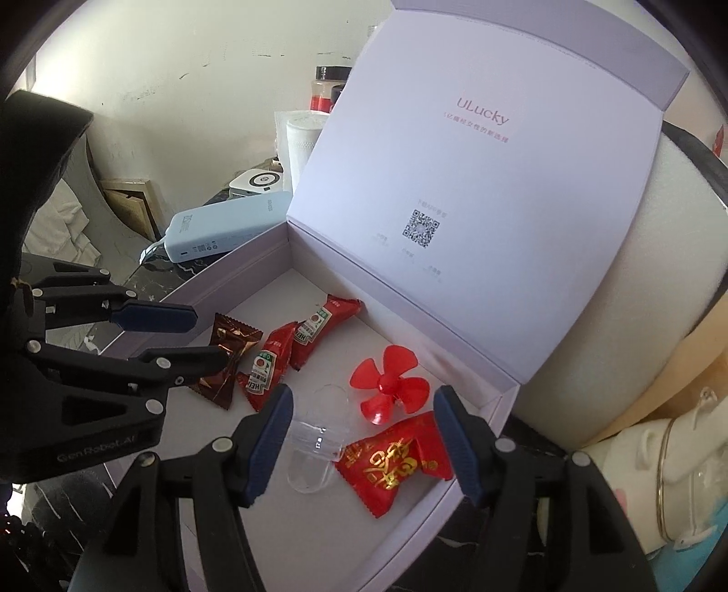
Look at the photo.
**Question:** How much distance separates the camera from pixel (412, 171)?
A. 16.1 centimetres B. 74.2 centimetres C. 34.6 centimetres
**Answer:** A

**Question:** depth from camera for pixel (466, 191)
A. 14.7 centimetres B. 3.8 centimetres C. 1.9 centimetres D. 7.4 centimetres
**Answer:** A

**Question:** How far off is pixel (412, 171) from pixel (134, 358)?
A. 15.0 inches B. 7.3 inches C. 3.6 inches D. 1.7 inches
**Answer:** B

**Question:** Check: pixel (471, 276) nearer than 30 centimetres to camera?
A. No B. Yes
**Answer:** B

